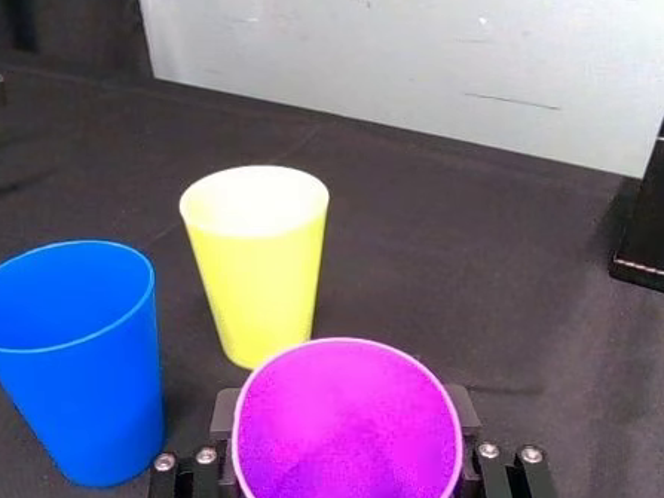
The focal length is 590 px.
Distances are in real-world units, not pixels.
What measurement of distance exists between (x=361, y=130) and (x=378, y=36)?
1.063 ft

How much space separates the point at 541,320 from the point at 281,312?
146 millimetres

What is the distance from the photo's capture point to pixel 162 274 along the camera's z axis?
34.5 cm

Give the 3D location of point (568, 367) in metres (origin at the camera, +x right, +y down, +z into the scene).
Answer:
(0.113, 0.057, 0.282)

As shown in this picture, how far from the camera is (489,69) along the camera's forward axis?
740 millimetres

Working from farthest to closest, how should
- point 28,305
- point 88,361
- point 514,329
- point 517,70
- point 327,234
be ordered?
point 517,70, point 327,234, point 514,329, point 28,305, point 88,361

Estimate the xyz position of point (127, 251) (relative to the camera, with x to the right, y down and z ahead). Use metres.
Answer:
(-0.077, 0.001, 0.215)

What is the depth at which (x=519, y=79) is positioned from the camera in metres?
0.73

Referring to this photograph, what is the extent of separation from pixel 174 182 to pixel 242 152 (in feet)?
0.24

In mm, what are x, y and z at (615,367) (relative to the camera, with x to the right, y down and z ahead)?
(136, 57, 282)

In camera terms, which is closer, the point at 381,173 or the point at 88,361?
the point at 88,361

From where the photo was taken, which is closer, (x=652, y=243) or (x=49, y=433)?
(x=49, y=433)

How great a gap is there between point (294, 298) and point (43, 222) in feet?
0.78

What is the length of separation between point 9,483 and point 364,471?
0.14m

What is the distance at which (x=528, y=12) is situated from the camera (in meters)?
0.69

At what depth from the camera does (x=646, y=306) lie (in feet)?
1.06

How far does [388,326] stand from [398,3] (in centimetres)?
58.1

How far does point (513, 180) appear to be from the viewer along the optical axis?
45.1cm

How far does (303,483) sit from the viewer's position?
200mm

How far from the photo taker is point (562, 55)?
689mm

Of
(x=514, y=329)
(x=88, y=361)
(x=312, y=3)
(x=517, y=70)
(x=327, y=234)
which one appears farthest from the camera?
(x=312, y=3)

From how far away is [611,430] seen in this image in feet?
0.82

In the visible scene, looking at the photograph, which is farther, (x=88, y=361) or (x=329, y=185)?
(x=329, y=185)
